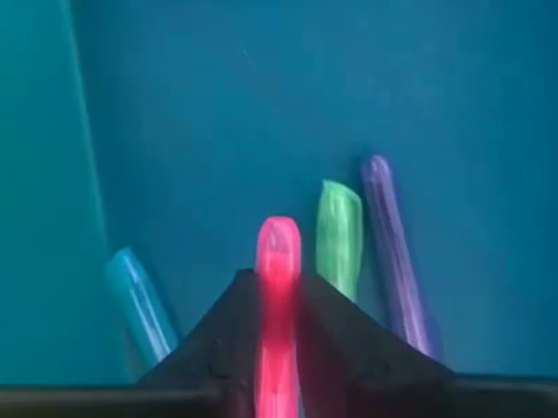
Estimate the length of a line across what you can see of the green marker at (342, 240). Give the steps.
True size: about 1.5 cm
Opposite edges: (316, 239), (361, 242)
Size in the image = sqrt((361 - 316)^2 + (242 - 239)^2) = 45 px
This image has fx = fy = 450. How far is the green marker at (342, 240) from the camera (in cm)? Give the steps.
Distance = focal length * true size / size in the image = 450 * 1.5 / 45 = 15.0 cm
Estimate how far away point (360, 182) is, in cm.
15.1
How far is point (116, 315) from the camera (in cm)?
14.5
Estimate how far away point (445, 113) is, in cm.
14.9
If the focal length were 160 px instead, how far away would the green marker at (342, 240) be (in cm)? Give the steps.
Distance = focal length * true size / size in the image = 160 * 1.5 / 45 = 5.3 cm
